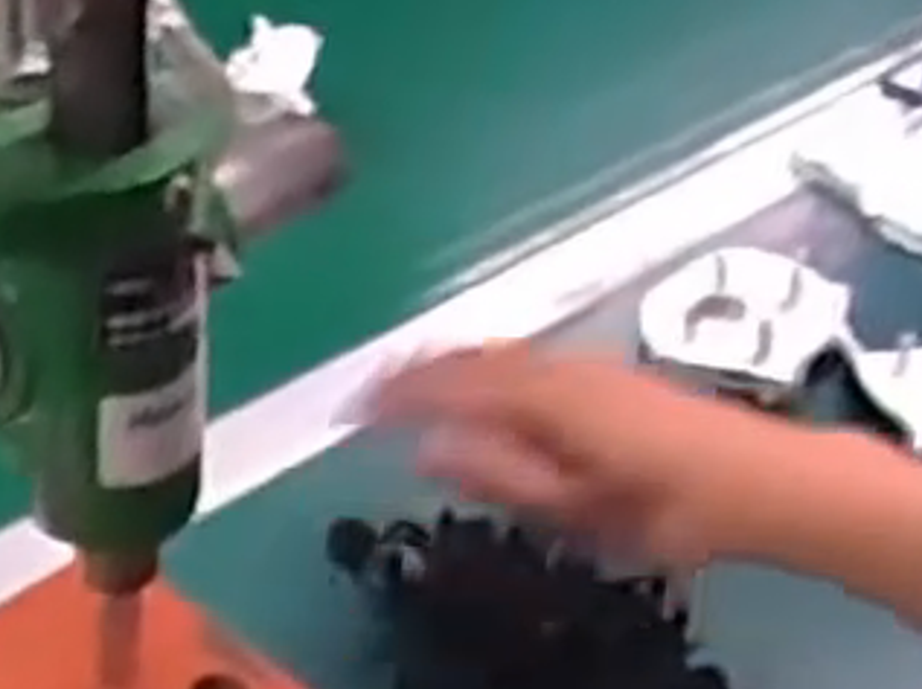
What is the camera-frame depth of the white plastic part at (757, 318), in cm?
77.4
